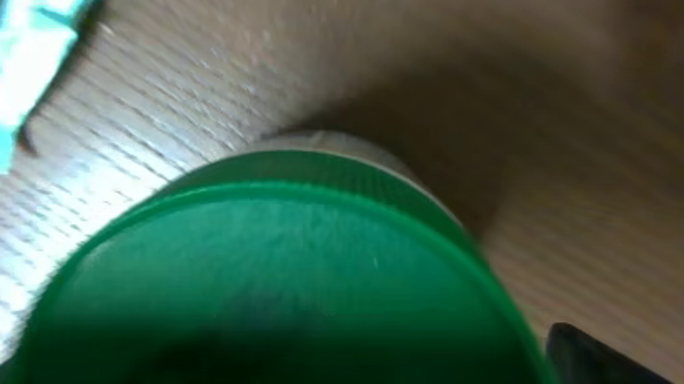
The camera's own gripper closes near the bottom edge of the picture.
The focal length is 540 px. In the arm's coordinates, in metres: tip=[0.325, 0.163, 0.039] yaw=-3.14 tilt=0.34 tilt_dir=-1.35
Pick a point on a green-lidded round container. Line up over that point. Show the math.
Green-lidded round container: at (278, 334)
Going straight down, the gripper lands at: (312, 294)
Error right in the image ~ 0.000 m
Error up in the image ~ 0.021 m (as if seen from straight overhead; perspective puts the point's pixel below the landing spot)
Image right, in the arm's axes = (cos(yaw), sin(yaw)) = (cos(-3.14), sin(-3.14)) = (-1.000, -0.002)
Image up, in the arm's axes = (-sin(yaw), cos(yaw)) = (0.002, -1.000)
Move = error right * image right + error up * image up = 0.000 * (-1.000, -0.002) + 0.021 * (0.002, -1.000) = (0.000, -0.021) m
Target = tip + move = (0.325, 0.163) + (0.000, -0.021) = (0.325, 0.142) m
Length of the move = sqrt(0.000**2 + (-0.021)**2) = 0.021 m
Already lined up (within 0.02 m)? 0.021 >= 0.02, so no
